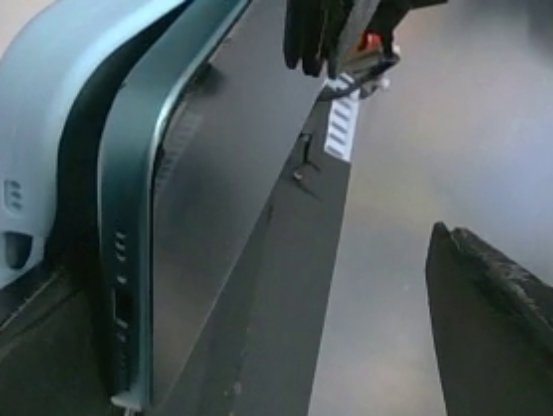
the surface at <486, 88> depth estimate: 0.756 m.
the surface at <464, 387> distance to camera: 0.127 m.
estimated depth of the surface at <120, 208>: 0.111 m.
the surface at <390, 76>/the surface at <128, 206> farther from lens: The surface at <390, 76>.
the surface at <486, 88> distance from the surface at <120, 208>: 0.694 m.
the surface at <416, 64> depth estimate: 0.691 m.
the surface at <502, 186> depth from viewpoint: 0.746 m.
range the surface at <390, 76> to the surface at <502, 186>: 0.169 m.
